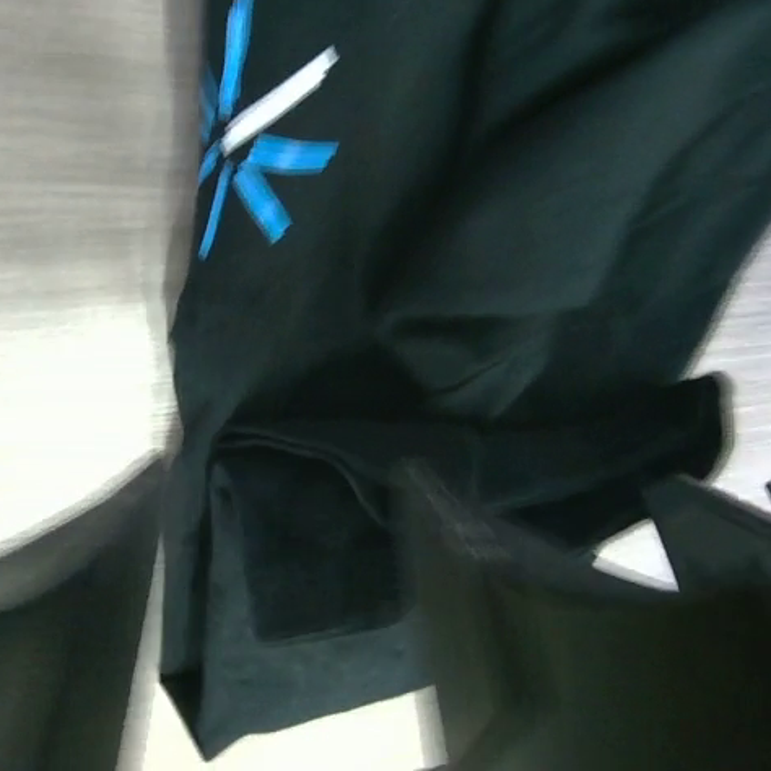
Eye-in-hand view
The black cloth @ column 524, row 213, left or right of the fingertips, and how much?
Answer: Just about 60 mm to the right.
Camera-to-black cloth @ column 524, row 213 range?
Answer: Roughly 163 mm.
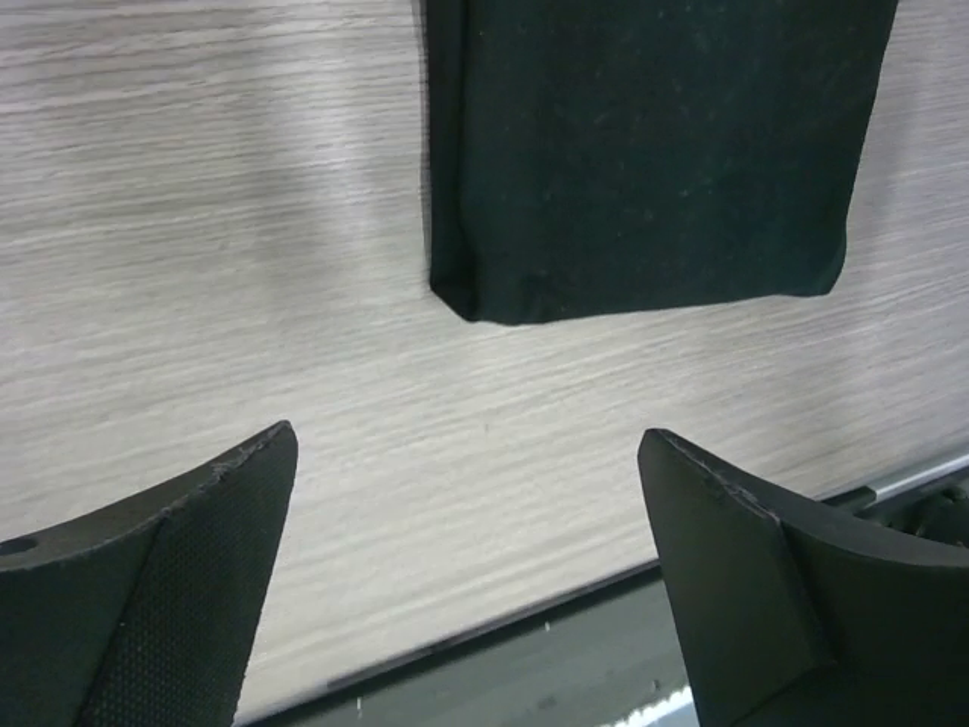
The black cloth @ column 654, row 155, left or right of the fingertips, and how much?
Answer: Just about 70 mm to the right.
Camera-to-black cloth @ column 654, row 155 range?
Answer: Roughly 228 mm.
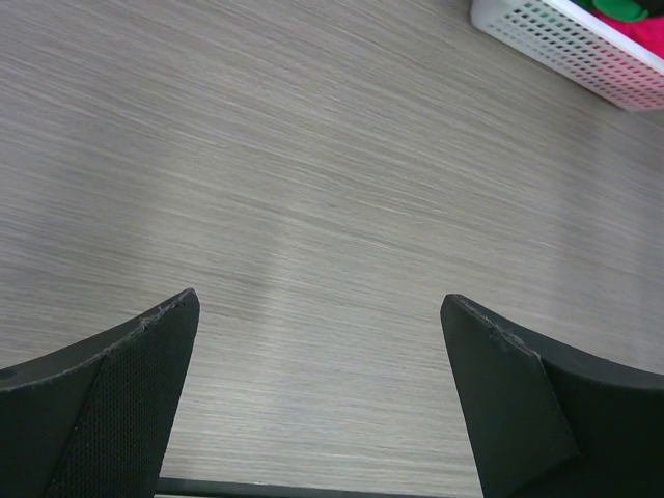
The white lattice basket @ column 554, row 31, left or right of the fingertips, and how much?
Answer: Just about 230 mm to the right.
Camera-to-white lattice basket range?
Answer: Roughly 406 mm.
